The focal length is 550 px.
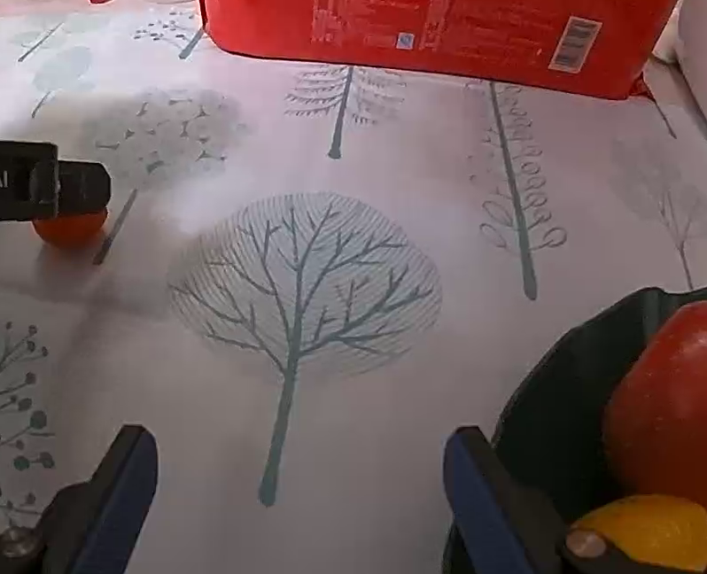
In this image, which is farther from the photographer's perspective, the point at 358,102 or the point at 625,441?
the point at 358,102

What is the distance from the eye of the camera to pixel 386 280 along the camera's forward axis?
20.3cm

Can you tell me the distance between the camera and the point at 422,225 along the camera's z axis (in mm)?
223

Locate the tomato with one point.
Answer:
[68,230]

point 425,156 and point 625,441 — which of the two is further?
point 425,156

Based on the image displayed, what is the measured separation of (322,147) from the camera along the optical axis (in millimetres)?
247

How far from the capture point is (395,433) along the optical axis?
0.546ft

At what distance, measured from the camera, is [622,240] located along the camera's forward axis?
0.769 feet

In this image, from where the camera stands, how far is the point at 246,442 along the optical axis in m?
0.159

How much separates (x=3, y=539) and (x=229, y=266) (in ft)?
0.459

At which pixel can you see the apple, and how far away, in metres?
[697,410], 0.117 metres

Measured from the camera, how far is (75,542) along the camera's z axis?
0.072 meters

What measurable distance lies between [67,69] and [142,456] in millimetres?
272

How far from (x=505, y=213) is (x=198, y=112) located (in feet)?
0.515

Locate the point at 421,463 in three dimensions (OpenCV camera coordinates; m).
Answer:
(0.022, 0.055, 0.161)

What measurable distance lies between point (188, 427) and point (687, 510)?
0.145m

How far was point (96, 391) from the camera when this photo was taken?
0.161 metres

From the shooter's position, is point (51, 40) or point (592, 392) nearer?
point (592, 392)

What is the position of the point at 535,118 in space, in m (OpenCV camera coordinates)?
(0.105, -0.095, 0.286)
